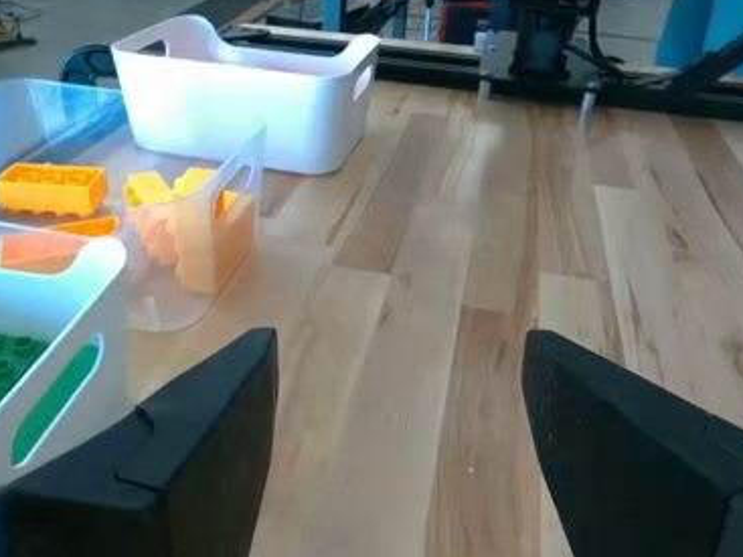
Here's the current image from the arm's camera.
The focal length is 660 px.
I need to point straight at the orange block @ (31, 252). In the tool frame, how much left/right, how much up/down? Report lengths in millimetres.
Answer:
174 mm to the left and 60 mm down
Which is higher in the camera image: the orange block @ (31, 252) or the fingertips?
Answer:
the orange block @ (31, 252)
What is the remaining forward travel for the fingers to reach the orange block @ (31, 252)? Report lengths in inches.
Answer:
8.4 in
